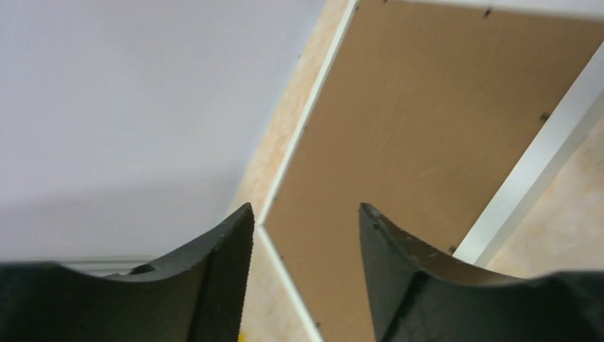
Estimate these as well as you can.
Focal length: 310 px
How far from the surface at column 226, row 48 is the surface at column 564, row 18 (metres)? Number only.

0.498

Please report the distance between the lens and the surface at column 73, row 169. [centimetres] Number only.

61.4

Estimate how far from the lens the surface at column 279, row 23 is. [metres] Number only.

0.577

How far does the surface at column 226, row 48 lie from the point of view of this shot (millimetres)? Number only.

574

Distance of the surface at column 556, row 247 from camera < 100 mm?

No.

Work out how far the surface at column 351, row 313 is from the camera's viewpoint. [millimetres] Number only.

383

